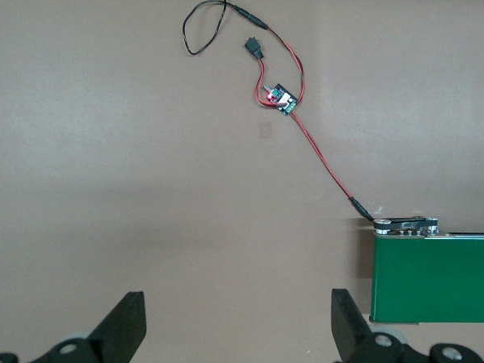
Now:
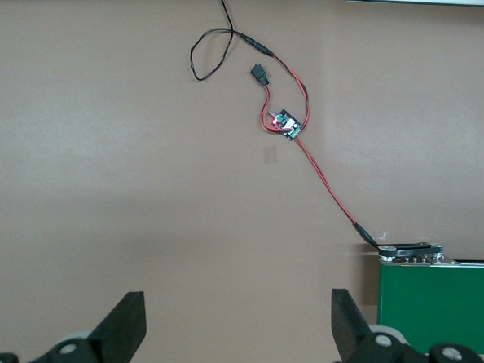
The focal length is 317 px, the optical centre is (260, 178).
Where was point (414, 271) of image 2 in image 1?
[409, 243]
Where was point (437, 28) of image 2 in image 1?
out of view
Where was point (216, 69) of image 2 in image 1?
[209, 43]
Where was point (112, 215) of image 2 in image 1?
[109, 193]
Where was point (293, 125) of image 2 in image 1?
[288, 99]
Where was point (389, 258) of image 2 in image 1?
[384, 231]
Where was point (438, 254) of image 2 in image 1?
[433, 227]
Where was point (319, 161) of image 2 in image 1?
[314, 136]
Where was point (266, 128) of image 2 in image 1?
[261, 103]
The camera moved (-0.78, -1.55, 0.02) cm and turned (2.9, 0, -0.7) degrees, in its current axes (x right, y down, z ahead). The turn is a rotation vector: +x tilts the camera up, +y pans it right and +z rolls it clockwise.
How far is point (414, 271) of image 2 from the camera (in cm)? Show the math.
In image 1: (409, 243)
Lens distortion: small
Corrected for the turn = (409, 243) rotated by (-2.9, 0, 0.7) degrees = (410, 262)
Parallax in y = 262 - 271 = -9 px, too small to triangulate
Depth by eye: about 52.2 cm
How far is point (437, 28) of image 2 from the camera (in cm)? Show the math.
In image 1: out of view, so can't triangulate
Depth by eye: about 56.9 cm
